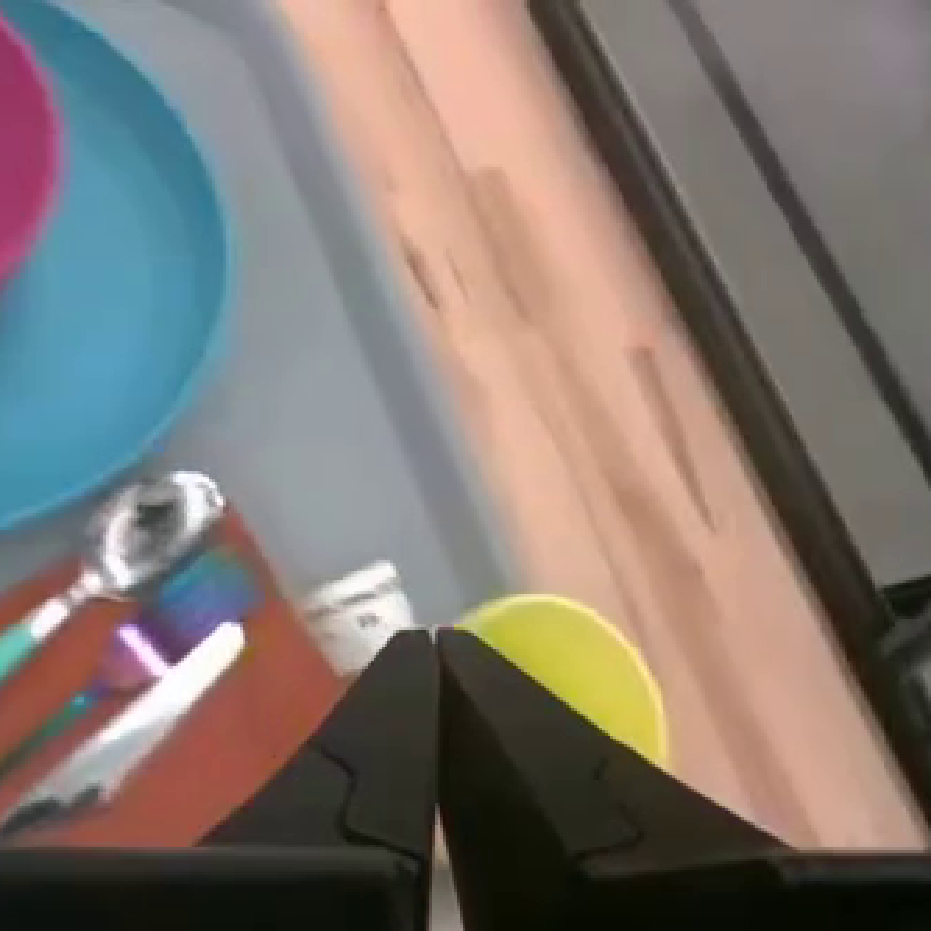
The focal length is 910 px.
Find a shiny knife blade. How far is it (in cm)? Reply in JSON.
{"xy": [79, 784], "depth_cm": 31.2}
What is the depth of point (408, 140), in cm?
46.9
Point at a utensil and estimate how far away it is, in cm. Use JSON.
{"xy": [154, 525], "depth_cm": 33.9}
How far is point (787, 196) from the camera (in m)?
1.982
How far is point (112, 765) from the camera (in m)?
0.318
